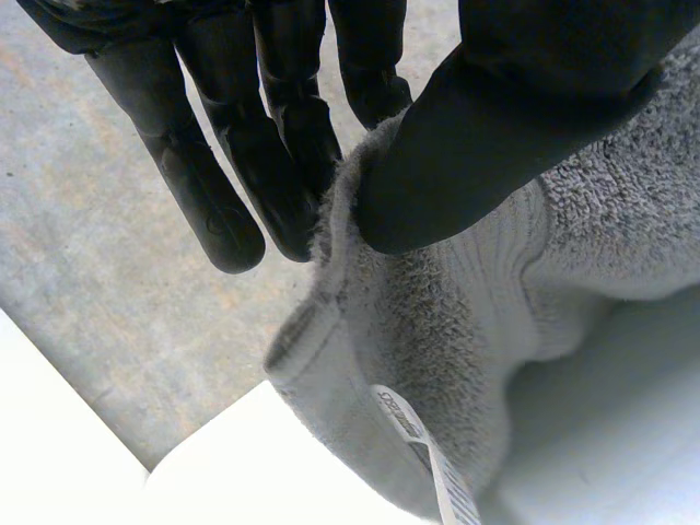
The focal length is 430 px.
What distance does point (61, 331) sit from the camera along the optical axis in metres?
0.639

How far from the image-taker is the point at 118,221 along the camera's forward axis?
25.25 inches

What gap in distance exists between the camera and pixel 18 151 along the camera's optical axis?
60.3cm

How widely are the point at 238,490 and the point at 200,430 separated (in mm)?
275

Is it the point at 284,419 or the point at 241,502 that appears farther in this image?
the point at 284,419

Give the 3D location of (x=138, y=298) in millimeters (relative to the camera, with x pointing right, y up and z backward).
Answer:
(-328, -49, -658)

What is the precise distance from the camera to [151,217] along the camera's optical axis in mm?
651

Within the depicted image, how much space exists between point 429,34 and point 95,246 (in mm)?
638

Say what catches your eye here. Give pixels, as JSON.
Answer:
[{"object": "white label", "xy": [436, 464]}]

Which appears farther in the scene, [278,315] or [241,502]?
[278,315]

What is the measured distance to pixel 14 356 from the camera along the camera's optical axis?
1.879 ft

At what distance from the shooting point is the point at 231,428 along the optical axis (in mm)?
618

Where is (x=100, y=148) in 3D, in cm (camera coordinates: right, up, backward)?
(-36.9, 17.3, -62.6)

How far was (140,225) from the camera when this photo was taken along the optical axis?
649 millimetres

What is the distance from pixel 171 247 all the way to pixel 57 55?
0.310m

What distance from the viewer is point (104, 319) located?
651mm

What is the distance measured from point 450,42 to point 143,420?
0.810 meters

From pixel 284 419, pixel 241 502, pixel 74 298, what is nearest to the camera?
pixel 241 502
